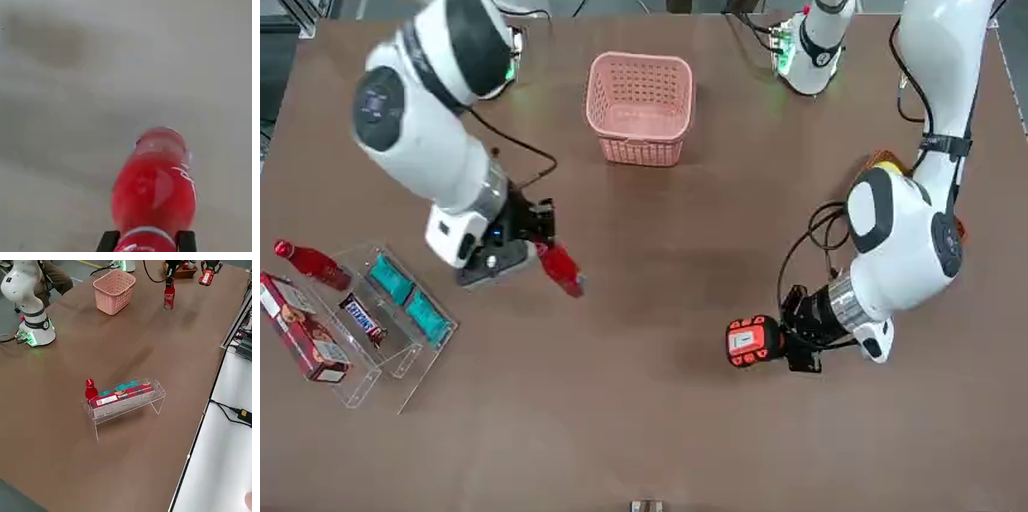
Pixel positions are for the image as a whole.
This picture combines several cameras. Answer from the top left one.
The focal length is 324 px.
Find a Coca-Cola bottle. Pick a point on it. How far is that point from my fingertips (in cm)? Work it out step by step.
Where the fingertips would meet: pixel (151, 244), depth ≈ 15.6 cm
Coca-Cola bottle: pixel (153, 201), depth ≈ 16.4 cm
Forward = object depth - fingertip depth = 16.4 - 15.6 = 0.8 cm
Right of the fingertips ≈ 0.1 cm
Down from the fingertips ≈ -1.9 cm
Straight-line distance = √(forward² + right² + down²) = √(0.8² + 0.1² + (-1.9)²) = 2.1 cm
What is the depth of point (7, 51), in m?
0.565
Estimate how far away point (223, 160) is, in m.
0.494
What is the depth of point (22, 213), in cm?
59.7
